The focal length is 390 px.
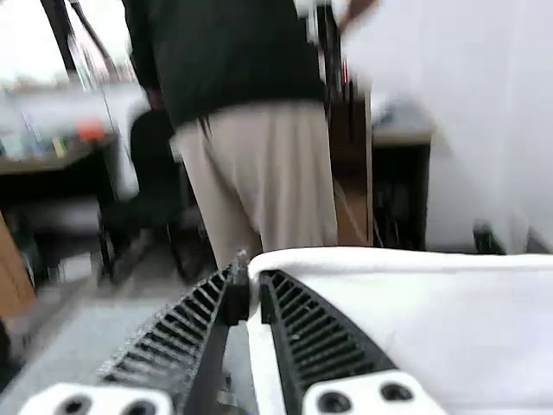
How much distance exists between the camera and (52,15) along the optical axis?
6.867 ft

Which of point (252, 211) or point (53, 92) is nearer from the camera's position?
point (252, 211)

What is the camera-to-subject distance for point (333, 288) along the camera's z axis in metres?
0.171

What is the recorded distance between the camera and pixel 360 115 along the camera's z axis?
1169 millimetres

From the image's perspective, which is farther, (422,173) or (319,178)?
(422,173)

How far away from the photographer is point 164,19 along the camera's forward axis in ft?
2.405

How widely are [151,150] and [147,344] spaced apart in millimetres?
2136

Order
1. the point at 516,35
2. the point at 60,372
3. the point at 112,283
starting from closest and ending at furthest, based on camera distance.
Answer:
the point at 60,372, the point at 516,35, the point at 112,283

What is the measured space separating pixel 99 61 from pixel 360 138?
1658 mm

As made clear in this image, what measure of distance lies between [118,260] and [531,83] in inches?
86.07

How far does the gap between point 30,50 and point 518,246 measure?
266.7 centimetres

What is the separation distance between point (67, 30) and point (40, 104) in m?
0.471

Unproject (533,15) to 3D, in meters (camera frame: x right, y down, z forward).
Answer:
(1.006, -0.702, 1.463)

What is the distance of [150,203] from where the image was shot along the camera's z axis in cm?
205.7

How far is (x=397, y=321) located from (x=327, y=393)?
110 mm

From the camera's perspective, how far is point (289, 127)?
71.9 centimetres

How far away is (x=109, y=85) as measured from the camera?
2235 mm

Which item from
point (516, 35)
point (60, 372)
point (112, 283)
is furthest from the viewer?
point (112, 283)

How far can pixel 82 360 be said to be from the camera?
0.680 metres

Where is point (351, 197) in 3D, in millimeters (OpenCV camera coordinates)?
(283, -19, 1291)

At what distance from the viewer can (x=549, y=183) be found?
1.502m

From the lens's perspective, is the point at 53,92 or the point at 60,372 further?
the point at 53,92

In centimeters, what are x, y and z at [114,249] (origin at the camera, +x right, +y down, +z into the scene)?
(-89.2, 27.2, 233.5)
